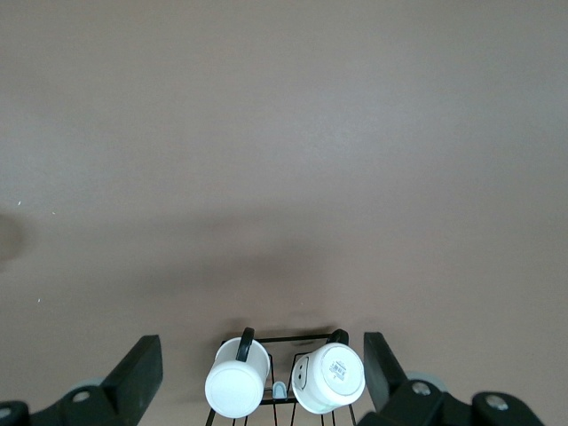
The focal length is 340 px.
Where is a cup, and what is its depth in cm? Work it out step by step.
Pixel: (237, 376)
Edges: (212, 366), (265, 379)
Size in the image = √((265 - 212)² + (379 - 366)²) = 55 px
Physical size ≈ 8.5 cm
Distance = focal length · physical size / size in the image = 340 · 8.5 / 55 = 52.5 cm
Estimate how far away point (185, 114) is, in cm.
58.9
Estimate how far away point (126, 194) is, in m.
0.612
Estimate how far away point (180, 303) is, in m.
0.642
